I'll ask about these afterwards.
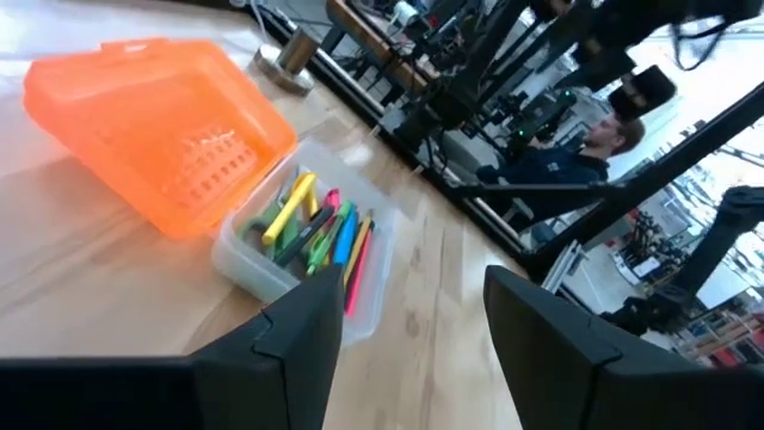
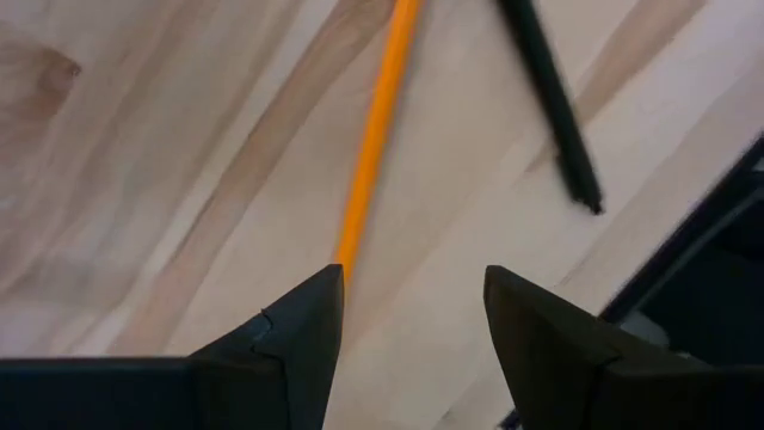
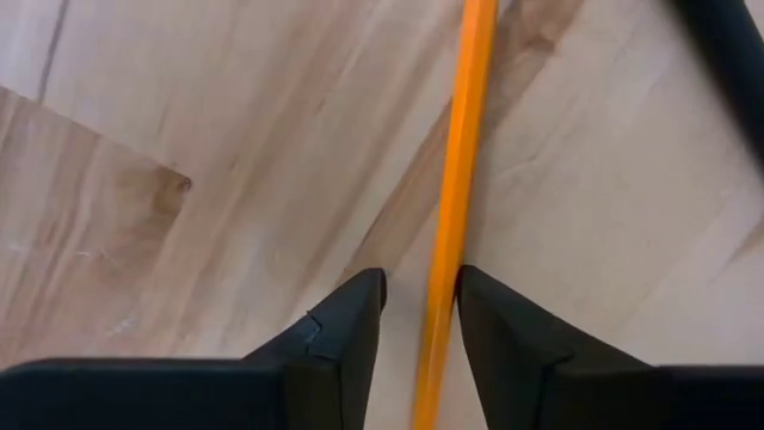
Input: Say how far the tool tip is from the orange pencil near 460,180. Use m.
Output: 0.038
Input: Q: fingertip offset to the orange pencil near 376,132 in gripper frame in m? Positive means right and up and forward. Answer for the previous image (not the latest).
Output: (-0.013, 0.038, 0.042)
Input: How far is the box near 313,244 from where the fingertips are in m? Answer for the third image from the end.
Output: 0.231
